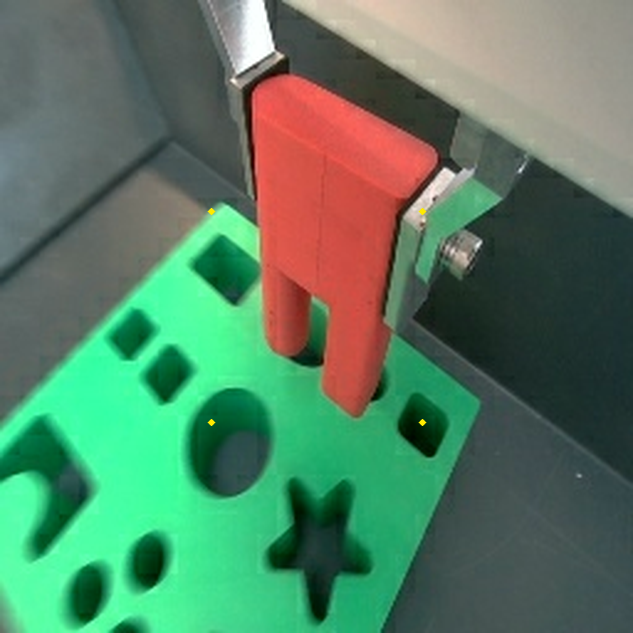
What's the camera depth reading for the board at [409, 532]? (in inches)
8.2
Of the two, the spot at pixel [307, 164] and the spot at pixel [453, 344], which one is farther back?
spot at pixel [453, 344]
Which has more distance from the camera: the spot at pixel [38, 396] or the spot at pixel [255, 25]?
spot at pixel [38, 396]
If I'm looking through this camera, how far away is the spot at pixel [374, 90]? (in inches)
10.2
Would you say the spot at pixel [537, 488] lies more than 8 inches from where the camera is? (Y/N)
Y
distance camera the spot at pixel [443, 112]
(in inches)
9.4
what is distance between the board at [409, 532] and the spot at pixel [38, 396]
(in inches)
9.4
